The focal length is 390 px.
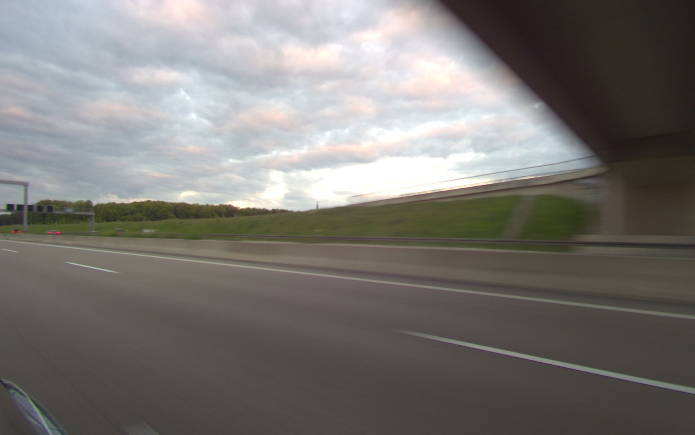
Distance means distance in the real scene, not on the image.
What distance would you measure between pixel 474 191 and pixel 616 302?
108 ft

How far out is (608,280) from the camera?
7952 mm

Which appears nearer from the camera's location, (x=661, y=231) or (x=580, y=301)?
(x=580, y=301)

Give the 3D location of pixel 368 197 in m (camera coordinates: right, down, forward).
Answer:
(2.57, -2.48, 47.90)

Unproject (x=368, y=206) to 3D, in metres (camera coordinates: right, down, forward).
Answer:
(2.56, -1.36, 47.67)

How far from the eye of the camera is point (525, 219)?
104 ft

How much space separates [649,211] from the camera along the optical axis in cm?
2528

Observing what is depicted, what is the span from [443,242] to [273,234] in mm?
27273

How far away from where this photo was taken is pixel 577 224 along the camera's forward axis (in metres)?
29.2

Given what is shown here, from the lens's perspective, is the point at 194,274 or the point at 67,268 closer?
the point at 194,274

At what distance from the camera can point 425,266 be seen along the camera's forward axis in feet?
35.1

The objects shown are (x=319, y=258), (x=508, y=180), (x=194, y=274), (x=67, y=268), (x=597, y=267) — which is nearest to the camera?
(x=597, y=267)

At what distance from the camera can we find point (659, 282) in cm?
744

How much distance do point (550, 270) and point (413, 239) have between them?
899 inches

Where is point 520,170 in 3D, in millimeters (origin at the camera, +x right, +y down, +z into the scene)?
(16274, -4283, 36530)

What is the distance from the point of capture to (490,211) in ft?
115

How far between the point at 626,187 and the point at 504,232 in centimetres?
853

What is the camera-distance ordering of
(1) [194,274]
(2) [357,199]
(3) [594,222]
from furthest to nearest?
(2) [357,199] → (3) [594,222] → (1) [194,274]

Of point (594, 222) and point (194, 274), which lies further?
point (594, 222)

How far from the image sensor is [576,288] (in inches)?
323

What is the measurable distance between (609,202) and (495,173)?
11753 millimetres

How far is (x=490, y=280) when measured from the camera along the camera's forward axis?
939 centimetres

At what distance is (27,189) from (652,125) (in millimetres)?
67918
